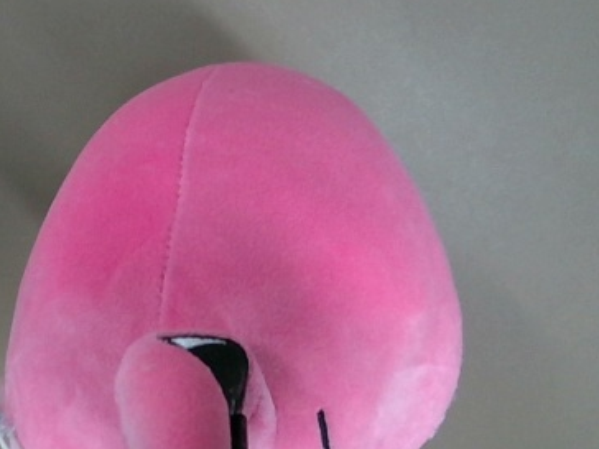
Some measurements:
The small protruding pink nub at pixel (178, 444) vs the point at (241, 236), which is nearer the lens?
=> the small protruding pink nub at pixel (178, 444)
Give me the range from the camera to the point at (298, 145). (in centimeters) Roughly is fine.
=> Roughly 24 cm.
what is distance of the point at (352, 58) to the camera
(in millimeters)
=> About 424 mm from the camera.
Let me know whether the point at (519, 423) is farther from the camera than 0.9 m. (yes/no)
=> no
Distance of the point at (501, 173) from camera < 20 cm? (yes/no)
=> no
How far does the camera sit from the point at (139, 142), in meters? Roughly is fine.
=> The depth is 0.22 m.
